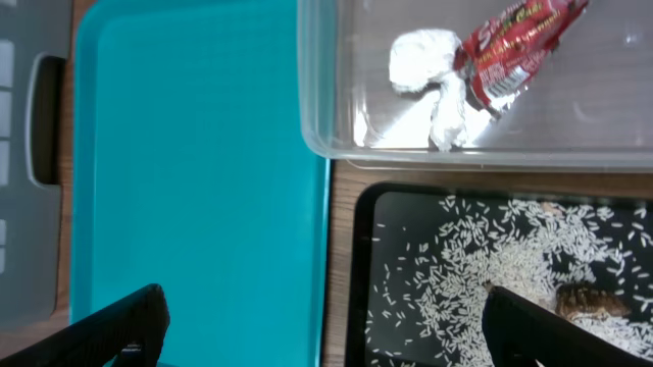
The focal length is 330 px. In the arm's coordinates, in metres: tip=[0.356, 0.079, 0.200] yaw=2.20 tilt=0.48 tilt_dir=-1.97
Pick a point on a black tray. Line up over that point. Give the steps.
Black tray: at (400, 205)
Where the gripper would land: (385, 217)
Gap right in the picture ≈ 0.013 m
Gap up in the picture ≈ 0.010 m
Picture right, in the arm's axes = (cos(yaw), sin(yaw)) = (cos(2.20), sin(2.20)) = (-0.589, 0.808)
Picture up, in the arm's axes = (-sin(yaw), cos(yaw)) = (-0.808, -0.589)
Move = gap right · picture right + gap up · picture up = 0.013 · (-0.589, 0.808) + 0.010 · (-0.808, -0.589) = (-0.016, 0.005) m
Target = tip + move = (0.356, 0.079) + (-0.016, 0.005) = (0.340, 0.084) m
Distance to move = √((-0.016)² + 0.005²) = 0.017 m
Lined up before the move (within 0.02 m)? 0.017 < 0.02, so yes
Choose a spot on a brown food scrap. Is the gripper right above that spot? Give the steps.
Brown food scrap: at (582, 299)
Where the gripper would land: (385, 217)
Gap right in the picture ≈ 0.142 m
Gap up in the picture ≈ -0.050 m
Picture right, in the arm's axes = (cos(yaw), sin(yaw)) = (cos(2.20), sin(2.20)) = (-0.589, 0.808)
Picture up, in the arm's axes = (-sin(yaw), cos(yaw)) = (-0.808, -0.589)
Move = gap right · picture right + gap up · picture up = 0.142 · (-0.589, 0.808) + (-0.050) · (-0.808, -0.589) = (-0.043, 0.144) m
Target = tip + move = (0.356, 0.079) + (-0.043, 0.144) = (0.313, 0.223) m
Distance to move = √((-0.043)² + 0.144²) = 0.150 m
Lined up (within 0.02 m)? 0.150 ≥ 0.02, so no
